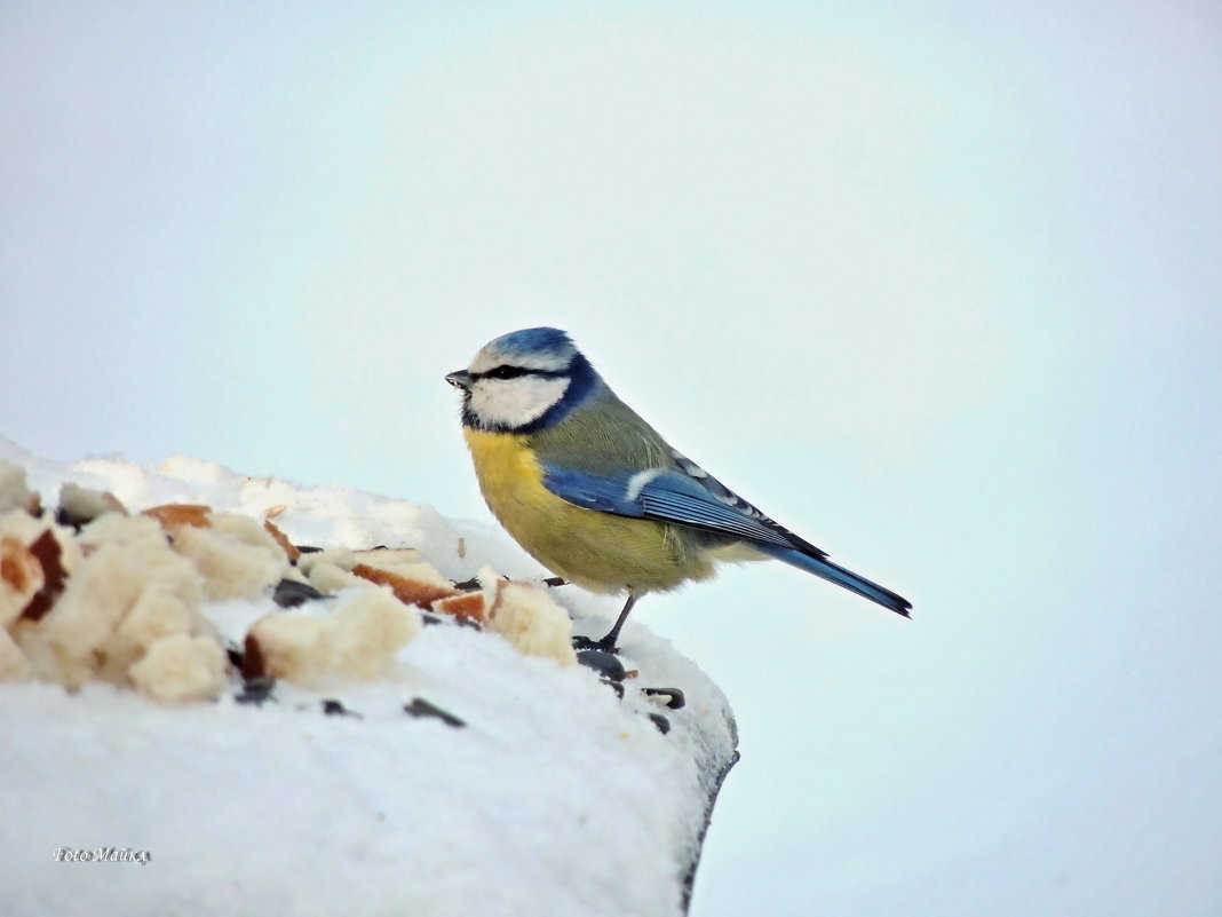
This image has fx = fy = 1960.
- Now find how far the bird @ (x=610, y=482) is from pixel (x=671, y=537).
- About 18 mm
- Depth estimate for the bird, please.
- About 426 mm
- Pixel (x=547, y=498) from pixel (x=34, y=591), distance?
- About 154 mm
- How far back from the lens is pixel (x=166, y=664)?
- About 280 mm
